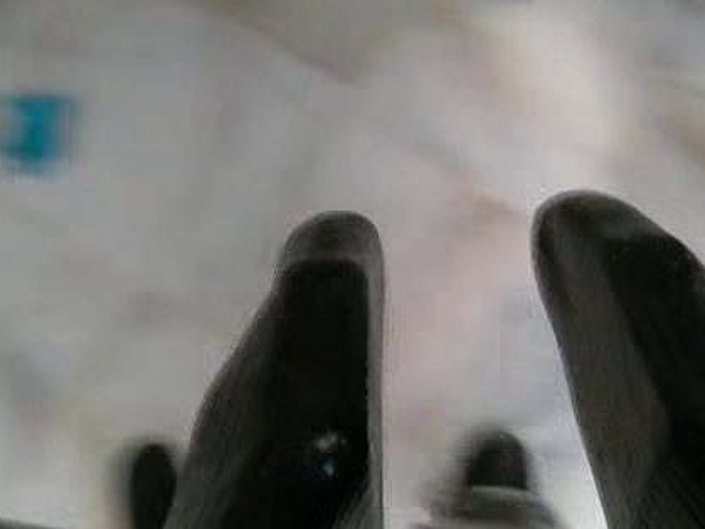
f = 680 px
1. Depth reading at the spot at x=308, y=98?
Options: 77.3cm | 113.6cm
77.3cm
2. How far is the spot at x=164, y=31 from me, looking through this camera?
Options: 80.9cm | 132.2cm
80.9cm
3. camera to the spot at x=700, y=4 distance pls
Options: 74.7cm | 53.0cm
74.7cm
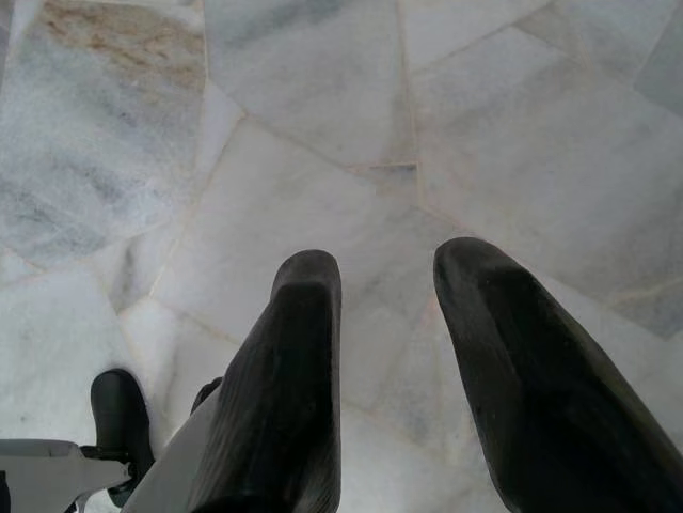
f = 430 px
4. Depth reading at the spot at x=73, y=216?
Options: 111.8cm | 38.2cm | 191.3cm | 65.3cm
65.3cm
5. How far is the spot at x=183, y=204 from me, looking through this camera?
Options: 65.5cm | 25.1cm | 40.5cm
65.5cm
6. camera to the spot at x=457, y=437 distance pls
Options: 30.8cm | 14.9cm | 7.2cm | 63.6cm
63.6cm
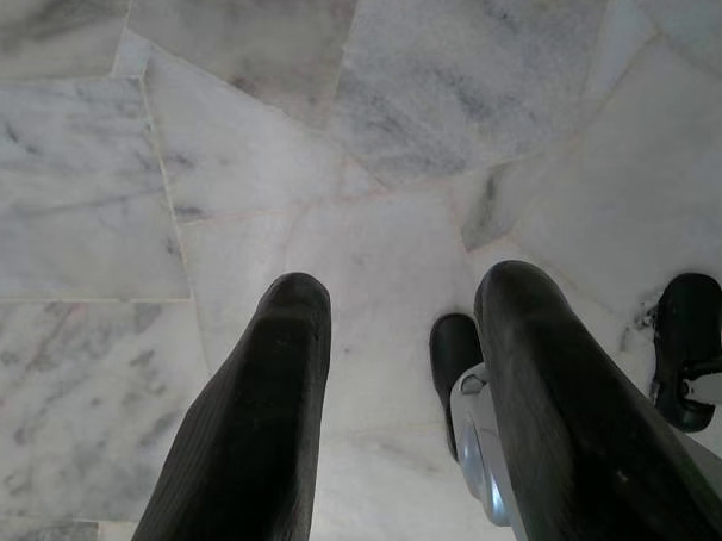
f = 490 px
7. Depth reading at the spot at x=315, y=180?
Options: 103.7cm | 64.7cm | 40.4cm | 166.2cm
64.7cm
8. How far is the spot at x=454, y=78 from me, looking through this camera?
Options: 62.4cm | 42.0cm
62.4cm
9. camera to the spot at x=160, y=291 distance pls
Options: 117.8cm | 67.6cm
67.6cm
